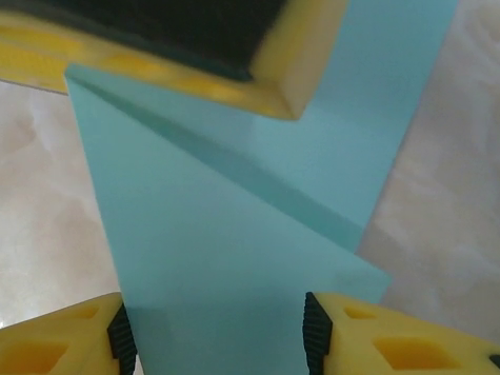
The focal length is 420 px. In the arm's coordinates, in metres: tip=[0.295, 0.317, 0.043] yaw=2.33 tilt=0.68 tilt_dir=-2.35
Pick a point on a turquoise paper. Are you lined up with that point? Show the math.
Turquoise paper: at (236, 210)
Going straight down, the gripper lands at: (222, 304)
Error right in the image ≈ 0.004 m
Error up in the image ≈ 0.025 m
Image right, in the arm's axes = (cos(yaw), sin(yaw)) = (cos(2.33), sin(2.33)) = (-0.688, 0.725)
Image up, in the arm's axes = (-sin(yaw), cos(yaw)) = (-0.725, -0.688)
Move = error right · image right + error up · image up = 0.004 · (-0.688, 0.725) + 0.025 · (-0.725, -0.688) = (-0.021, -0.014) m
Goal = tip + move = (0.295, 0.317) + (-0.021, -0.014) = (0.274, 0.303) m
Length of the move = √((-0.021)² + (-0.014)²) = 0.025 m
Lined up (within 0.02 m)? 0.025 ≥ 0.02, so no
